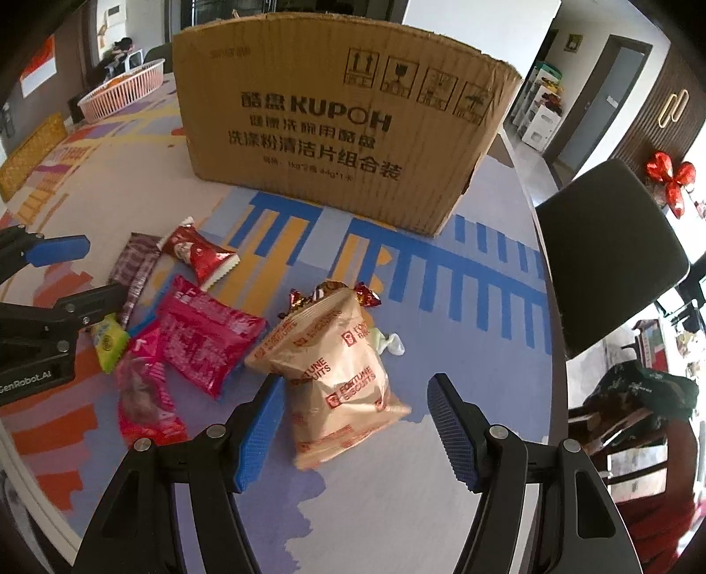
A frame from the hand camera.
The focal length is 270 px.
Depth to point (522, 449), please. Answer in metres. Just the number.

0.061

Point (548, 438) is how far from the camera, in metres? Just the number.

0.150

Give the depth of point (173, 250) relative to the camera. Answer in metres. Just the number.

0.156

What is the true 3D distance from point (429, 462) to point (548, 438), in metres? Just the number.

0.103

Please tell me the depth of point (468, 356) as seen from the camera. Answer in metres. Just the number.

0.172

